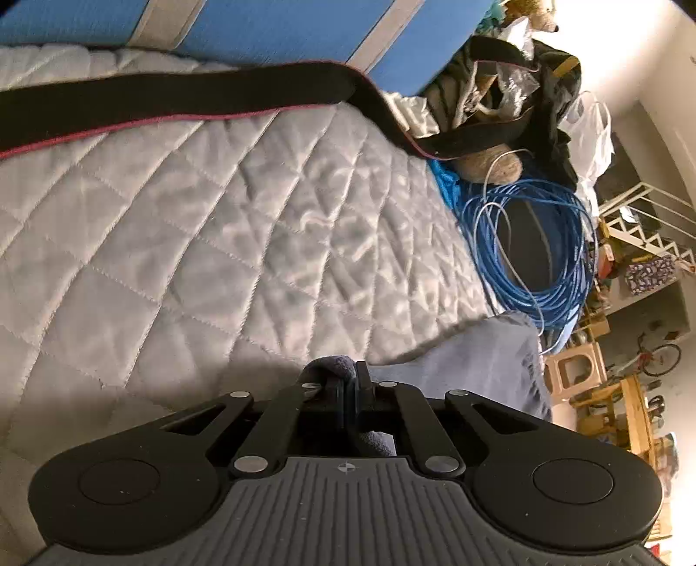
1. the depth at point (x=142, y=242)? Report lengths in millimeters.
139 mm
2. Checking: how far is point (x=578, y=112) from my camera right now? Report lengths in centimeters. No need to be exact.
68 cm
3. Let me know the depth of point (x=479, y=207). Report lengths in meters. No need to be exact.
0.48 m
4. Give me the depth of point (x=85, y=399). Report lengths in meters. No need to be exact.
0.09 m
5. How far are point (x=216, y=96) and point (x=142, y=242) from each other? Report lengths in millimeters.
128 mm
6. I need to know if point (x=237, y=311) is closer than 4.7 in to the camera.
no
